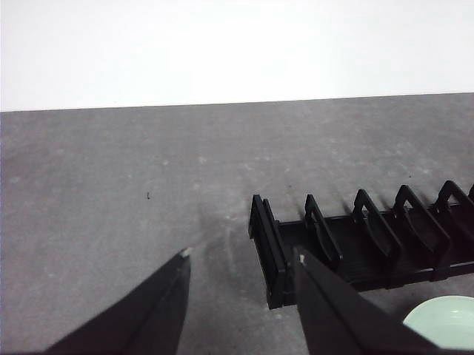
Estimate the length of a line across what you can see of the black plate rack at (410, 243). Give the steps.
Actual span ≈ 12.9 cm
Edge pixels: (359, 190), (367, 289)
Span in the image = √((367 - 359)² + (289 - 190)²) = 99 px
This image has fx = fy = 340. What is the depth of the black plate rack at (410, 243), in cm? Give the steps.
Distance from the camera = focal length × actual span / span in the image = 340 × 12.9 / 99 = 44.3 cm
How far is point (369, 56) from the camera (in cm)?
77.2
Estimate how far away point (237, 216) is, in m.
0.518
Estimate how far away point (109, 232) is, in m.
0.480
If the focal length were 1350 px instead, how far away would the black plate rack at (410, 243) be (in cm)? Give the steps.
Distance from the camera = focal length × actual span / span in the image = 1350 × 12.9 / 99 = 175.9 cm
